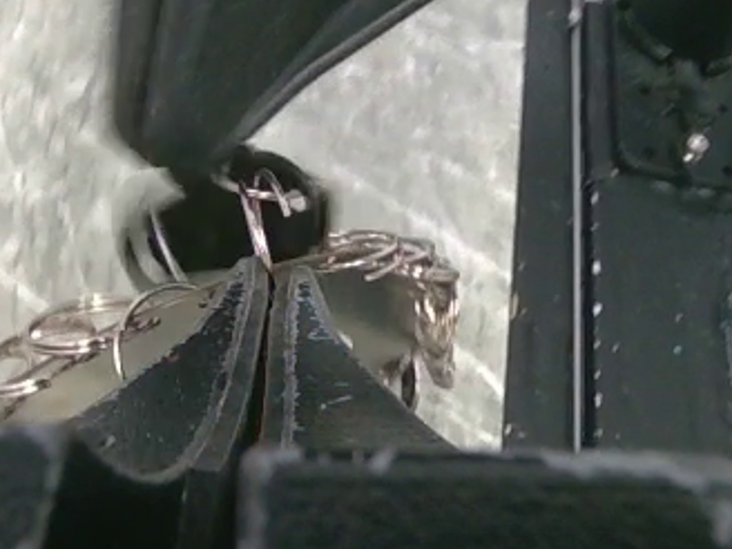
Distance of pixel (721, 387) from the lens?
38 centimeters
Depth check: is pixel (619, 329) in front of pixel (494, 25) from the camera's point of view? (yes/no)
yes
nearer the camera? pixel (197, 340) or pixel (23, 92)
pixel (197, 340)
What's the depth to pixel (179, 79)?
14 centimeters
